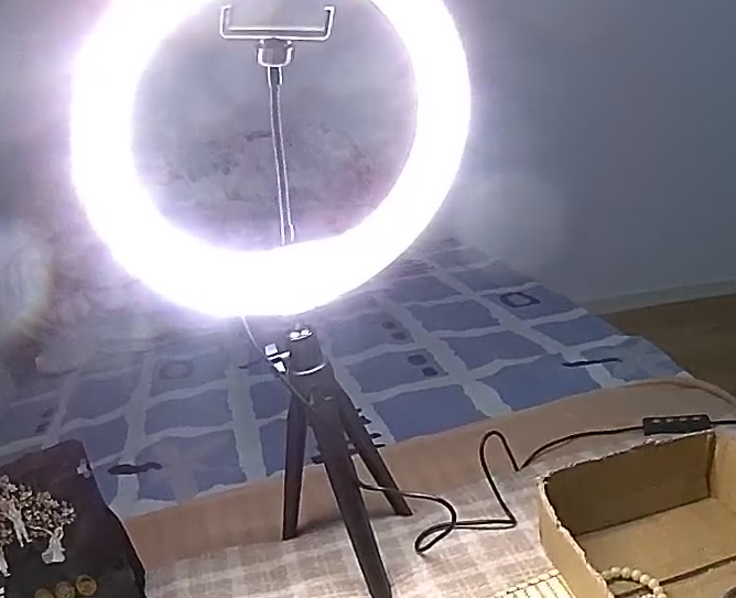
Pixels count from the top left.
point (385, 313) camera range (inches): 46
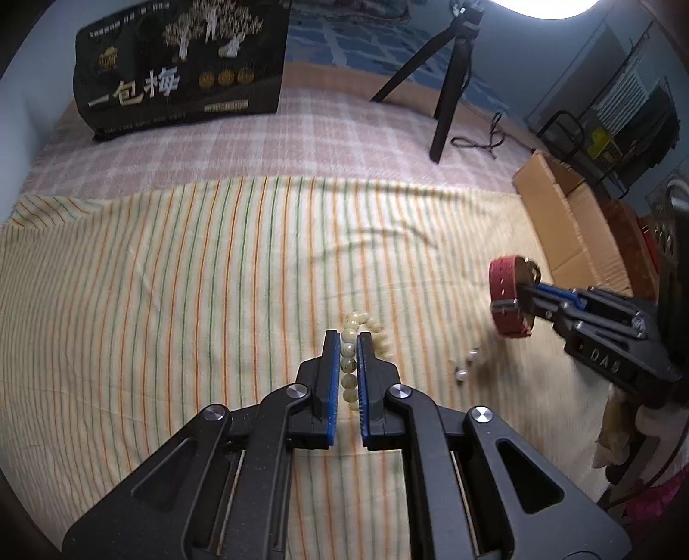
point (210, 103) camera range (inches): 8
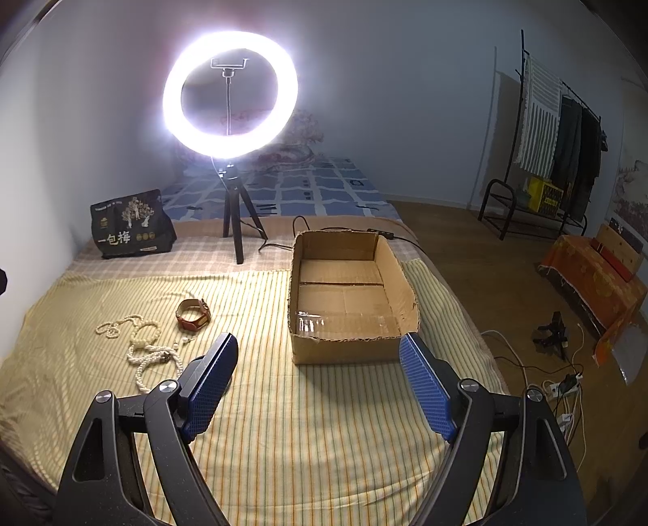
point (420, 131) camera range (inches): 60
